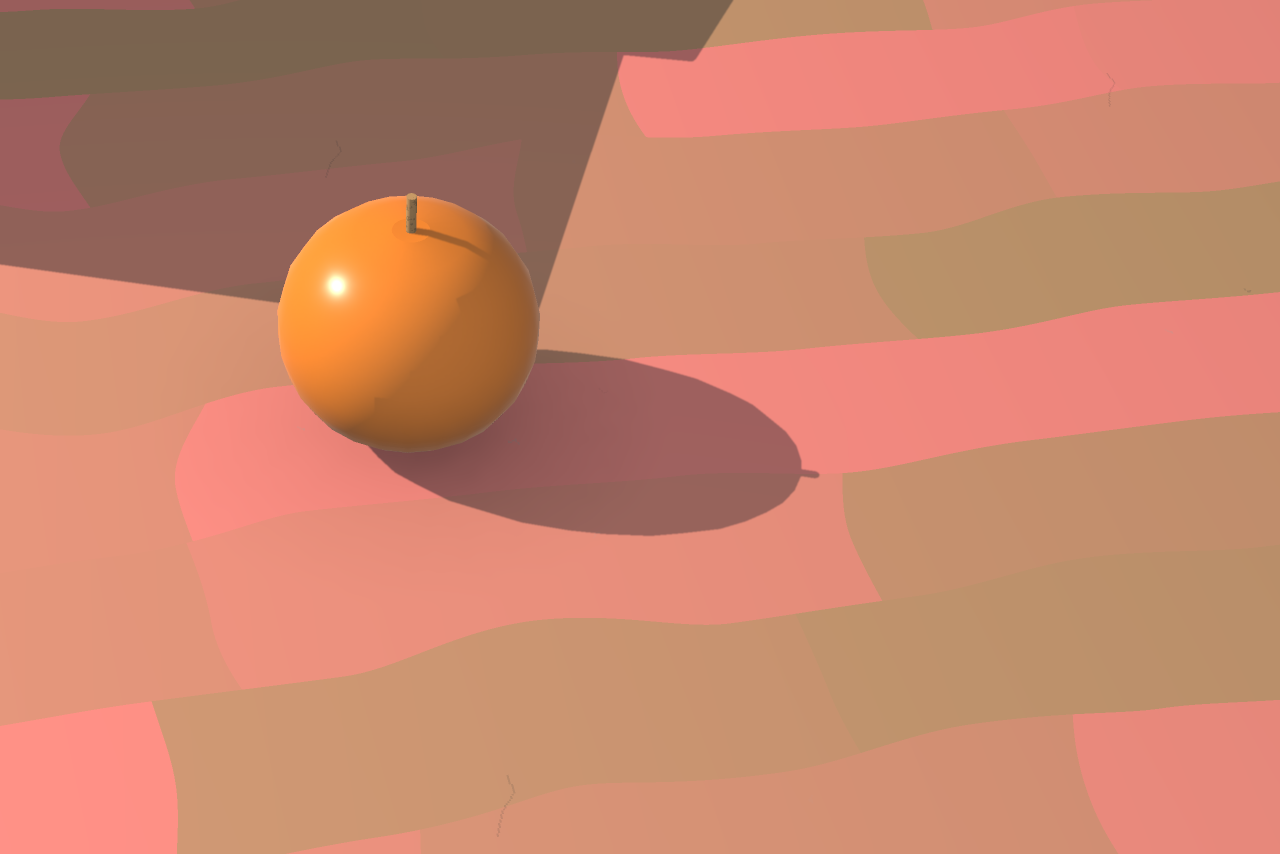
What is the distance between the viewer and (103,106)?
0.754 meters

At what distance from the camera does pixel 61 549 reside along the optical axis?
0.626 metres

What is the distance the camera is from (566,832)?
575mm

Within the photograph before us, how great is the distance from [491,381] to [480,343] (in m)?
0.011

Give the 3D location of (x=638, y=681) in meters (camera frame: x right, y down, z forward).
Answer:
(0.000, 0.058, 0.609)

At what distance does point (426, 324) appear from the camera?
2.030 feet

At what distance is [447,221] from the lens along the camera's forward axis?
25.00 inches

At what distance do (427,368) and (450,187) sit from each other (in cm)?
12.9

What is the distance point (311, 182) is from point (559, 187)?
0.069 meters

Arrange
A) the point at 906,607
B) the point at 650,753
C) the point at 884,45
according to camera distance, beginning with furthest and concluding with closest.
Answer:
the point at 884,45 → the point at 906,607 → the point at 650,753

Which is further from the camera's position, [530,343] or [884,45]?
[884,45]

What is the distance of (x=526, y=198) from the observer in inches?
29.03

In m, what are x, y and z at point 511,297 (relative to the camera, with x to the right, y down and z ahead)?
(-0.031, -0.031, 0.632)

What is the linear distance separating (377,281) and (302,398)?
1.60 inches

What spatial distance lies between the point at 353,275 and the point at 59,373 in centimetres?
9.6

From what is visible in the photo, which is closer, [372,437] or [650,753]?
[650,753]

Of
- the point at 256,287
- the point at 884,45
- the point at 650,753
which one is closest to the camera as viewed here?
the point at 650,753

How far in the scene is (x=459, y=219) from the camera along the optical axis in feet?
2.090

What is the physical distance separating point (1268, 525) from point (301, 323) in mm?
245

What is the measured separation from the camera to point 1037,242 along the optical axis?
29.12 inches

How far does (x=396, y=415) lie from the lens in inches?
24.69

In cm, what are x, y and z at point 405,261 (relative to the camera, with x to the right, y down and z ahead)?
(-5.5, -3.9, 62.3)
